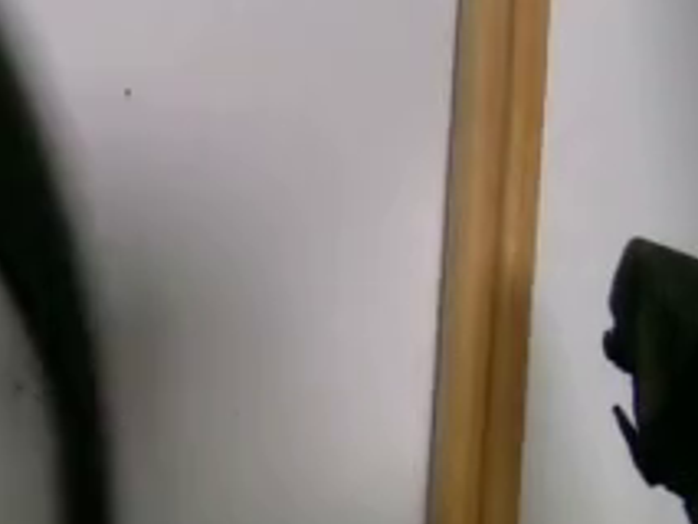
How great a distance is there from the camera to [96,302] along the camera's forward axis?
0.137 metres

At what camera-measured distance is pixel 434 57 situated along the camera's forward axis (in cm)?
14.7

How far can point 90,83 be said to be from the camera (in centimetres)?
13.4

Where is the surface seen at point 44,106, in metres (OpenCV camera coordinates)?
(-0.039, -0.020, 0.133)

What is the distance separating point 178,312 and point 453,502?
0.045 m

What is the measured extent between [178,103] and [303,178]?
19 millimetres

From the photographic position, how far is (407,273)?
0.148m

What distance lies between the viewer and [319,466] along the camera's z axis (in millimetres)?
145

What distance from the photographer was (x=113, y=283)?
0.137 meters

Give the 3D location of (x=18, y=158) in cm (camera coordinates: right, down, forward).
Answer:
(-4.1, -1.3, 12.8)

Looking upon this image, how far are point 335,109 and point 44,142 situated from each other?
0.038 meters

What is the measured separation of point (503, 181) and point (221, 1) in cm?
4.4

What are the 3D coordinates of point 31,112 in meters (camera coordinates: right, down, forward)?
(-0.040, -0.019, 0.131)

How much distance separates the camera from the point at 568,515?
158mm

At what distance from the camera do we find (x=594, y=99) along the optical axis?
0.510ft

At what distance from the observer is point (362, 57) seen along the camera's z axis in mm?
144

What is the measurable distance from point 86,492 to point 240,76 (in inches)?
2.29

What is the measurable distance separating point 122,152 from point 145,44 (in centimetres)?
1.4
